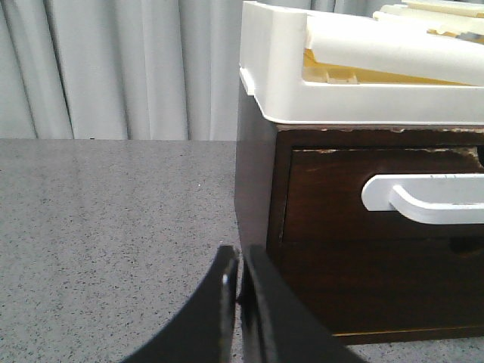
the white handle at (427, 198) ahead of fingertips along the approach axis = 154 mm
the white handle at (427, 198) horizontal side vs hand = right
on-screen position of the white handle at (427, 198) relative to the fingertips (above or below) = above
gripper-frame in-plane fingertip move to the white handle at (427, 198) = 140 mm right, 48 mm down
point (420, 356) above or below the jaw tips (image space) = below
